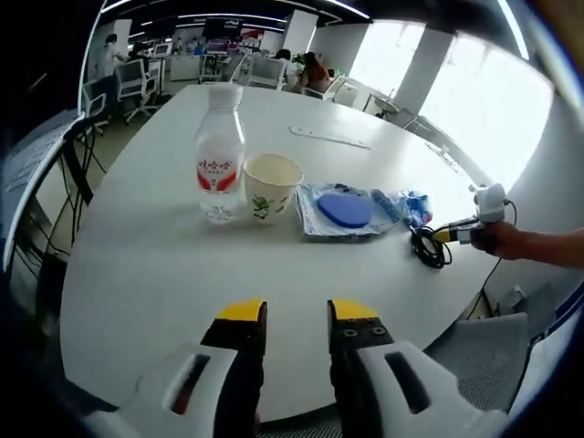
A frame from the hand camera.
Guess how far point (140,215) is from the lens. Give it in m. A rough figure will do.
About 0.21 m.
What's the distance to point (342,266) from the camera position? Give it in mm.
255 mm.
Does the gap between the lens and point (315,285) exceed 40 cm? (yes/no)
no
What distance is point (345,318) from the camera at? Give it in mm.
It's roughly 90 mm from the lens.
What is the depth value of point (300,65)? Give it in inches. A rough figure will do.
I'd estimate 106 in.
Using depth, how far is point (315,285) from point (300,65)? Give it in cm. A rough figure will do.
Somewhere around 378 cm.
